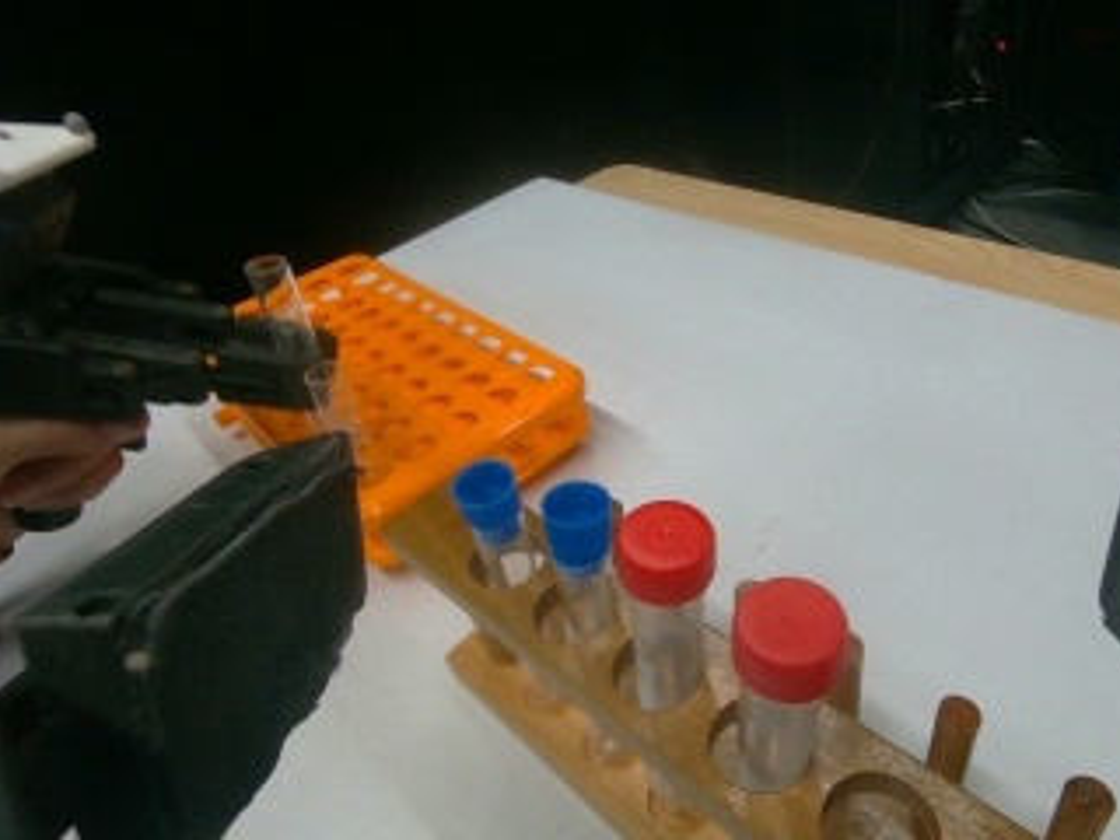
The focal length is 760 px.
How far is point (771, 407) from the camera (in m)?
0.395
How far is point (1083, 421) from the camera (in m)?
0.355
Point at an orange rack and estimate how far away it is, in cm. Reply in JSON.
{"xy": [467, 393], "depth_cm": 36.2}
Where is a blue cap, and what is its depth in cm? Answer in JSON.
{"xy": [579, 502], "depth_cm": 17.7}
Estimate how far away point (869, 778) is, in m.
0.159
